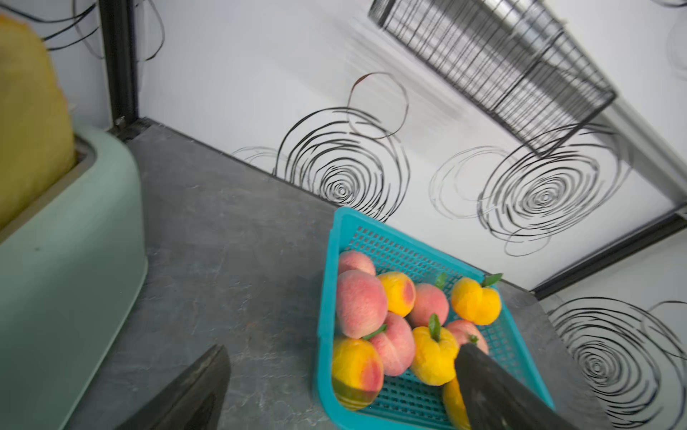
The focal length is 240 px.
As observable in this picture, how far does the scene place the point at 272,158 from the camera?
52.7cm

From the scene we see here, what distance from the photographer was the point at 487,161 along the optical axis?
542 millimetres

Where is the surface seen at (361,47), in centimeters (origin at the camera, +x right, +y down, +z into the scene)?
(3.4, -27.3, 41.1)

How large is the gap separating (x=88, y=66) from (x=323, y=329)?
49.0 cm

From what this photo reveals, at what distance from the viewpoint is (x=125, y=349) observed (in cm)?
23.6

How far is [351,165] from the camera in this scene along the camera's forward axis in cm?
54.4

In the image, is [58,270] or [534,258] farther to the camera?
[534,258]

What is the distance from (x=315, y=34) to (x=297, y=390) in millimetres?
491

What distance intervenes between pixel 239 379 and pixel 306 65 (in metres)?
0.452

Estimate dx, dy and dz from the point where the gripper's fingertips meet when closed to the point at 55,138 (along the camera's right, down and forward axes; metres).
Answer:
(-0.168, -0.094, 0.045)

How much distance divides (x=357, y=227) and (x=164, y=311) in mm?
270

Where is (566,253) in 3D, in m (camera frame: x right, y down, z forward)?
(0.679, 0.100, 0.722)

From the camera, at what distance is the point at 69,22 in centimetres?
31.0

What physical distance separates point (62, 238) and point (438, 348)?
39.7 cm

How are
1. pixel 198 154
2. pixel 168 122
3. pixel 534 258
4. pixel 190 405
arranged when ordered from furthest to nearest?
1. pixel 534 258
2. pixel 168 122
3. pixel 198 154
4. pixel 190 405

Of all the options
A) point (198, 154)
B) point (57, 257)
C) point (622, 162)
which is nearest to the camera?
point (57, 257)

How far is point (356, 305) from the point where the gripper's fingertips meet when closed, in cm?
18.4

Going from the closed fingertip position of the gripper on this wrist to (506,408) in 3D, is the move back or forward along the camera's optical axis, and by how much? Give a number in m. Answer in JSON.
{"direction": "back", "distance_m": 0.028}

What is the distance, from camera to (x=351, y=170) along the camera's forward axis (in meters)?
0.553

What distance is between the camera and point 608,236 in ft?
2.233

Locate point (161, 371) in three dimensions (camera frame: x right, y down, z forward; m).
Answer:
(-0.179, 0.143, 0.239)

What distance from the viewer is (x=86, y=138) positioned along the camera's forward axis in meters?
0.173

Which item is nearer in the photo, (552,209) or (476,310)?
(476,310)

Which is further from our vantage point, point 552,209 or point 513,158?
point 552,209

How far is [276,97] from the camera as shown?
45.6 centimetres

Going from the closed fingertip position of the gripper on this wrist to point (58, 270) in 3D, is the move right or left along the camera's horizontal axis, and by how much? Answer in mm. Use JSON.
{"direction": "left", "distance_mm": 157}

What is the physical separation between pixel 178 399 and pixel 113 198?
164 mm
